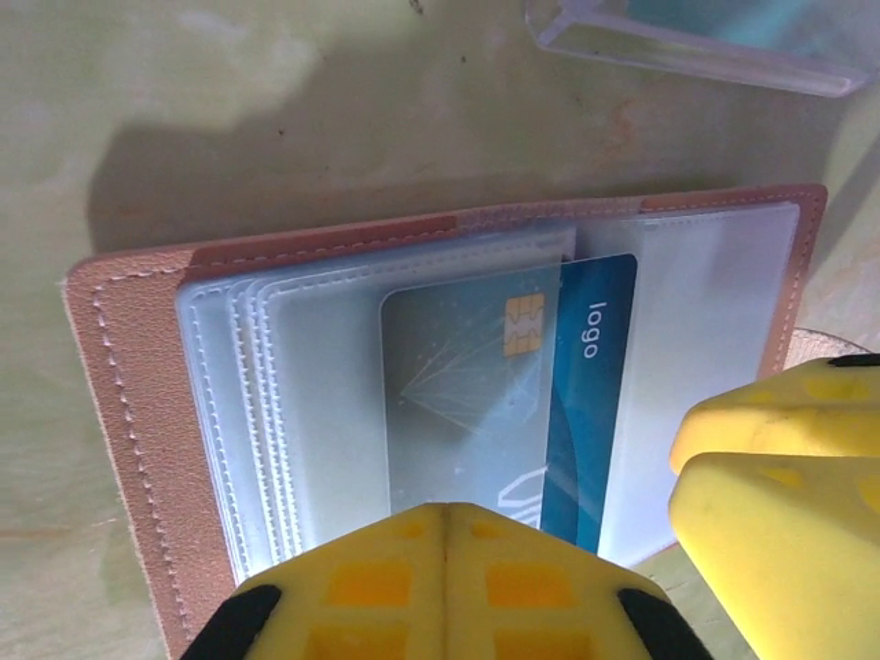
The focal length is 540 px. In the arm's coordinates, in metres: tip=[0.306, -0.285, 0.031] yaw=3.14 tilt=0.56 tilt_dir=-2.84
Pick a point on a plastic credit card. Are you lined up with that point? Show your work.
Plastic credit card: at (594, 413)
Where the gripper would land: (433, 484)
Error right in the image: about 0.037 m
Error up in the image: about 0.005 m
Image right, in the arm's axes = (cos(yaw), sin(yaw)) = (cos(3.14), sin(3.14)) = (-1.000, 0.002)
Image up, in the arm's axes = (-sin(yaw), cos(yaw)) = (-0.002, -1.000)
Move = error right * image right + error up * image up = 0.037 * (-1.000, 0.002) + 0.005 * (-0.002, -1.000) = (-0.037, -0.005) m
Goal = tip + move = (0.306, -0.285) + (-0.037, -0.005) = (0.269, -0.290) m
Distance to move = sqrt((-0.037)^2 + (-0.005)^2) = 0.037 m
Lined up (within 0.02 m)? 0.037 >= 0.02, so no
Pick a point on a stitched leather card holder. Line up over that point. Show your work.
Stitched leather card holder: at (124, 413)
Where the gripper would land: (433, 484)
Error right in the image: about -0.047 m
Error up in the image: about 0.021 m
Image right, in the arm's axes = (cos(yaw), sin(yaw)) = (cos(3.14), sin(3.14)) = (-1.000, 0.002)
Image up, in the arm's axes = (-sin(yaw), cos(yaw)) = (-0.002, -1.000)
Move = error right * image right + error up * image up = -0.047 * (-1.000, 0.002) + 0.021 * (-0.002, -1.000) = (0.047, -0.021) m
Goal = tip + move = (0.306, -0.285) + (0.047, -0.021) = (0.353, -0.306) m
Distance to move = sqrt(0.047^2 + (-0.021)^2) = 0.051 m
Already lined up (within 0.02 m)? 0.051 >= 0.02, so no
